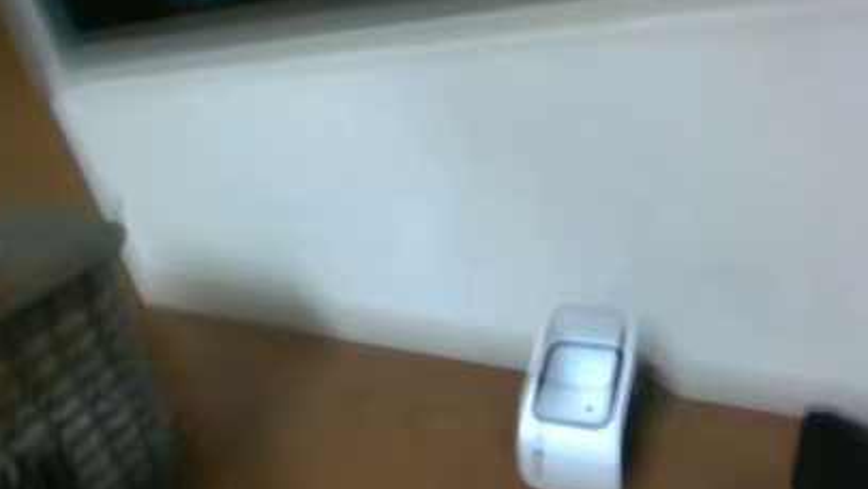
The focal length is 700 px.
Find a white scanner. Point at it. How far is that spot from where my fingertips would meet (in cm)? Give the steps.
Where the fingertips would meet: pixel (418, 484), depth: about 9.5 cm
White scanner: pixel (581, 374), depth: about 60.8 cm
Ahead = object depth - fingertip depth = 60.8 - 9.5 = 51.3 cm
Right of the fingertips: about 14.1 cm
Down from the fingertips: about 9.3 cm
Distance = sqrt(ahead^2 + right^2 + down^2) = sqrt(51.3^2 + 14.1^2 + 9.3^2) = 54.0 cm
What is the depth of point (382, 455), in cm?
68.9
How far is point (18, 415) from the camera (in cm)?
56.2
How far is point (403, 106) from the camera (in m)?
0.674
